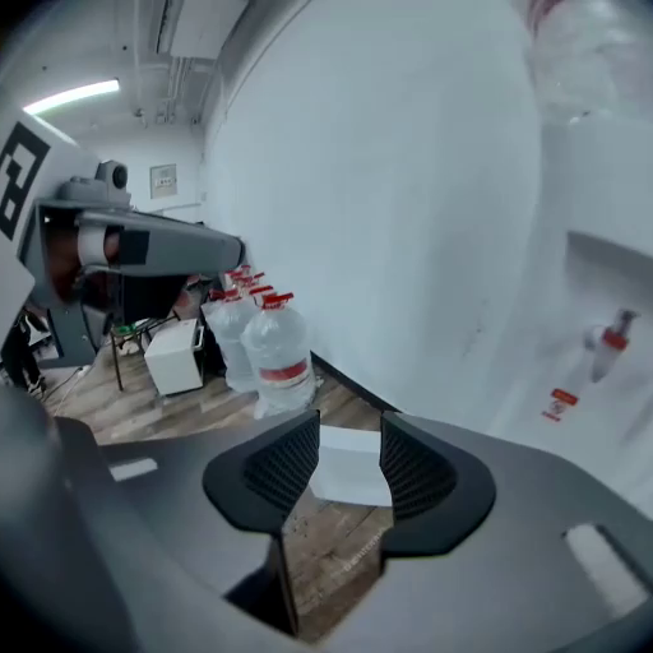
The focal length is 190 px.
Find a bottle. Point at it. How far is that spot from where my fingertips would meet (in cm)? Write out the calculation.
Where the fingertips would meet: at (339, 409), depth ≈ 10.7 cm
Bottle: at (276, 337), depth ≈ 65.7 cm
Forward = object depth - fingertip depth = 65.7 - 10.7 = 55.0 cm
Right of the fingertips ≈ -26.0 cm
Down from the fingertips ≈ 1.2 cm
Total distance = √(forward² + right² + down²) = √(55.0² + (-26.0)² + 1.2²) = 60.8 cm
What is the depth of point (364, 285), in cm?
65.6
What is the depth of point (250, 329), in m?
0.659
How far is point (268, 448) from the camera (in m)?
0.065
